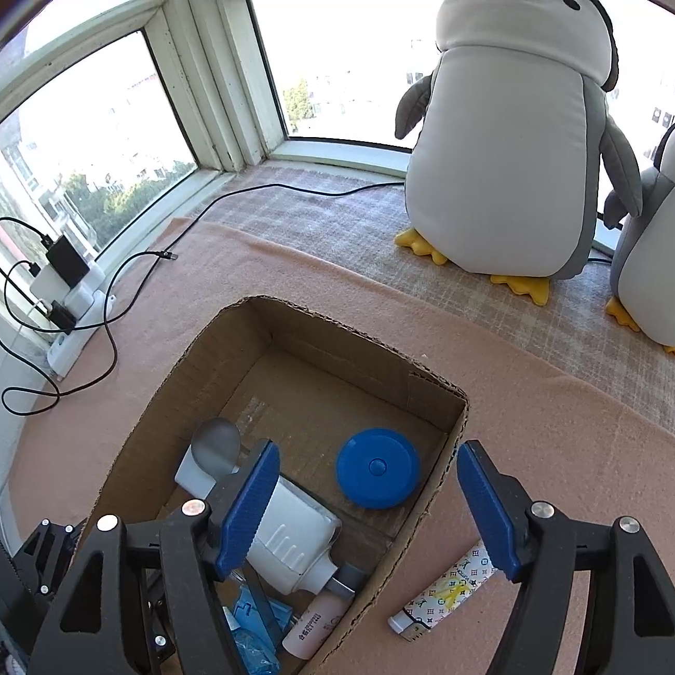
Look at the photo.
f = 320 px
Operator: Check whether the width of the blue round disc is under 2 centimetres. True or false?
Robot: False
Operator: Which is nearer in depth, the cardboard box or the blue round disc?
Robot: The blue round disc
